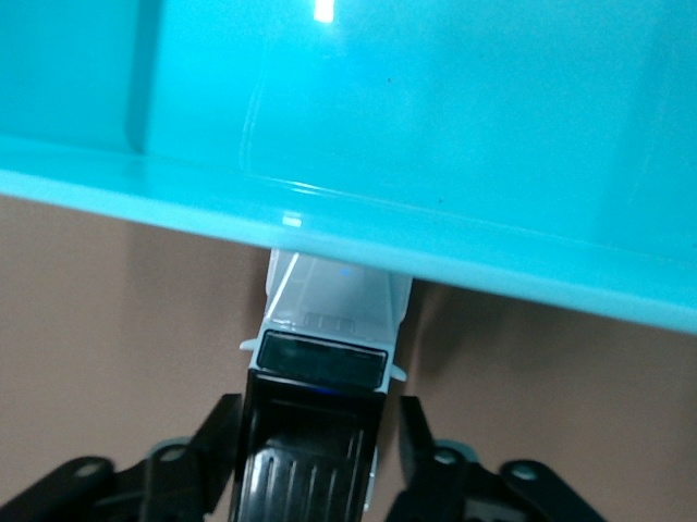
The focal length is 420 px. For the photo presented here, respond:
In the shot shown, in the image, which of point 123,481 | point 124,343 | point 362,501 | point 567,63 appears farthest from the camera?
point 124,343

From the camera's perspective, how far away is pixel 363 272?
0.142 meters

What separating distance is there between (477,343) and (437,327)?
0.058 feet

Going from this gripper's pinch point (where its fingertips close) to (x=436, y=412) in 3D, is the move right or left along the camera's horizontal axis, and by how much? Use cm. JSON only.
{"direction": "right", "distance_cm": 4.7}

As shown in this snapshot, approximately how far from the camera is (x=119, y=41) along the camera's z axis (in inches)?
6.07

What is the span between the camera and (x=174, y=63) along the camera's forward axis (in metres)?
0.163

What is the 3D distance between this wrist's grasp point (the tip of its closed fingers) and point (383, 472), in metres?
0.044

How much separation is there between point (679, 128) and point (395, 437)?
0.166 metres

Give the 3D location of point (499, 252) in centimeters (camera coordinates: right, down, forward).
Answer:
(4.1, -0.3, 11.5)

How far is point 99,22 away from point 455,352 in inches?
7.13

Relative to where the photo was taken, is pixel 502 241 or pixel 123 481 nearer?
pixel 123 481

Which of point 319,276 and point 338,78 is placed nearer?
point 319,276

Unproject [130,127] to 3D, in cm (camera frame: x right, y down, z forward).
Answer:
(-8.7, -5.3, 16.5)

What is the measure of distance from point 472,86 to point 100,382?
198 mm

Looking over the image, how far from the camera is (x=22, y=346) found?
183 millimetres

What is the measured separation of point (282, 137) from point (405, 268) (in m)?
0.111

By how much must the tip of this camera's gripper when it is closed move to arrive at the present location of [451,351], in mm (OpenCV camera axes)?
(52, -23, 10)

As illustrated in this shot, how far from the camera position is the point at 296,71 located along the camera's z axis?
16.2 cm

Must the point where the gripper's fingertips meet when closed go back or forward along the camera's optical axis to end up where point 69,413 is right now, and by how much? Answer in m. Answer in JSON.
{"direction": "forward", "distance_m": 0.023}

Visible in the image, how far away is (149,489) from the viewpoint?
10.0 cm

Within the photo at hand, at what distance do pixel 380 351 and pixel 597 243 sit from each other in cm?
9.9

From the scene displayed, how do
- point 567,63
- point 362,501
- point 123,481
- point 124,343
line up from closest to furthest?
point 123,481, point 362,501, point 567,63, point 124,343

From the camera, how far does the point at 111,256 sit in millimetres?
176

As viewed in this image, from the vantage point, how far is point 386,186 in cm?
16.7

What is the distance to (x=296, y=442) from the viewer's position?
0.420 feet

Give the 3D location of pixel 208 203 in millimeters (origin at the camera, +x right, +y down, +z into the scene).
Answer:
(-28, -12, 84)

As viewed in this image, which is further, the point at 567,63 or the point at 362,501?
the point at 567,63
